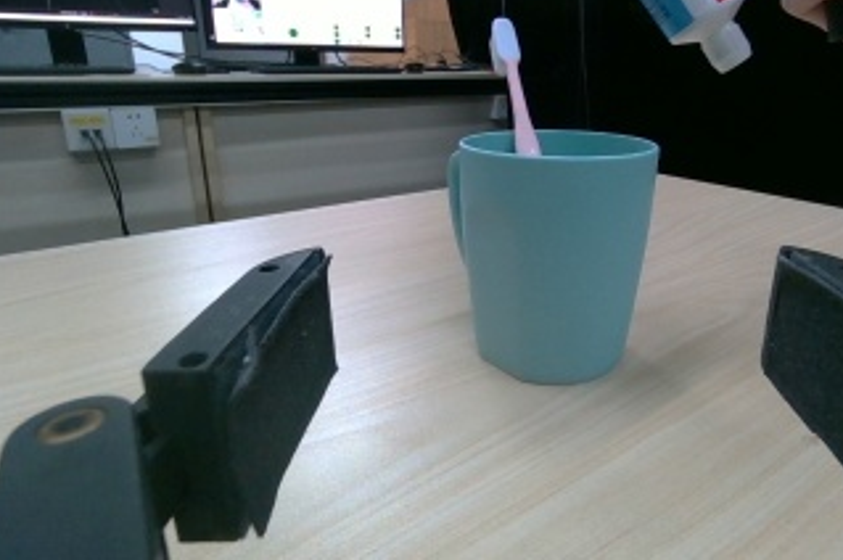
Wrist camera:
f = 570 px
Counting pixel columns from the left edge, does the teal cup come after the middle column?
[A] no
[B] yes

B

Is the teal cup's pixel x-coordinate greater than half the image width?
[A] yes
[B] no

A

